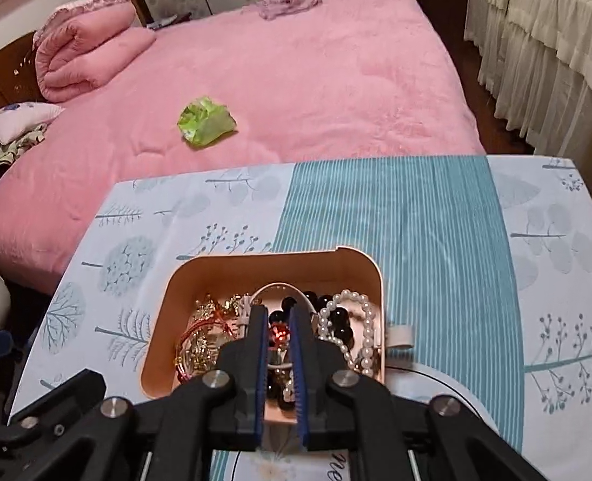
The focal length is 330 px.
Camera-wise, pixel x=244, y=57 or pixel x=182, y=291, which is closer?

pixel x=182, y=291

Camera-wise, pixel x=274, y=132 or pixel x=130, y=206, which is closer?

pixel x=130, y=206

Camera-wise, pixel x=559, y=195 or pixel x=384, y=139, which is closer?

pixel x=559, y=195

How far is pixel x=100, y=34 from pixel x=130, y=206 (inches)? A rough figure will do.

63in

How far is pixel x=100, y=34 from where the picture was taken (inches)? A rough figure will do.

51in

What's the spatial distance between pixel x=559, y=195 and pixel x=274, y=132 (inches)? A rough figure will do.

21in

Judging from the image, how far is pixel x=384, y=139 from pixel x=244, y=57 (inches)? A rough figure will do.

28in

